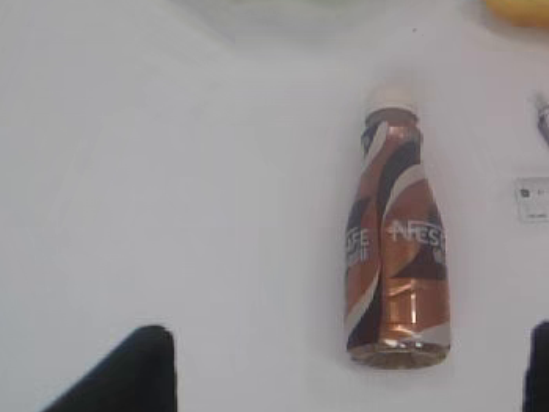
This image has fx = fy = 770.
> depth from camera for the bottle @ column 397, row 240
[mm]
410 millimeters
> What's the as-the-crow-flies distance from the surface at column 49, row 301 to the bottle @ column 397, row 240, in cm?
20.1 centimeters
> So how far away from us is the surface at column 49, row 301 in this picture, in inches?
17.9 inches
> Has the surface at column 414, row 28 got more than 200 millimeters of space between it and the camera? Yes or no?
yes
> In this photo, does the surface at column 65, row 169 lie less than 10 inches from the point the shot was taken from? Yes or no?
no
